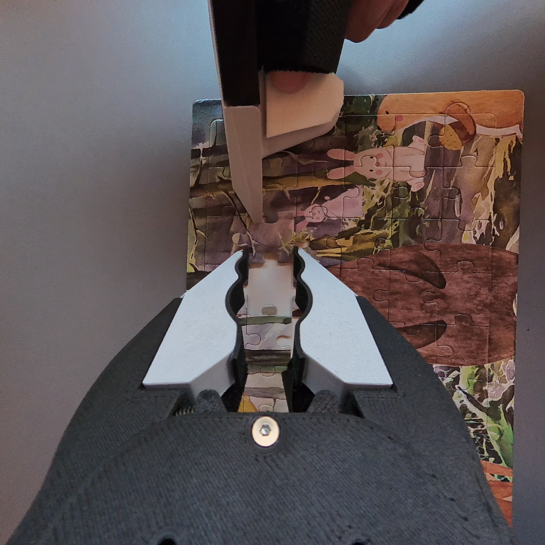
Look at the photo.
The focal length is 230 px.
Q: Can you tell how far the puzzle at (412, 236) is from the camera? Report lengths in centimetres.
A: Around 15.0 centimetres.
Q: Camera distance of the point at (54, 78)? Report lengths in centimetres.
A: Looks like 17.1 centimetres.
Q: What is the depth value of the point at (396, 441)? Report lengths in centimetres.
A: Roughly 4.9 centimetres from the viewpoint.
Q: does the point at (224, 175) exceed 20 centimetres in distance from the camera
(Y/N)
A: N
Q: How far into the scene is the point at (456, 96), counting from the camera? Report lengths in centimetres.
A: It's roughly 14.9 centimetres from the lens.
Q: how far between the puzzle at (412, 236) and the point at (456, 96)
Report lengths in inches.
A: About 3.7 inches apart.
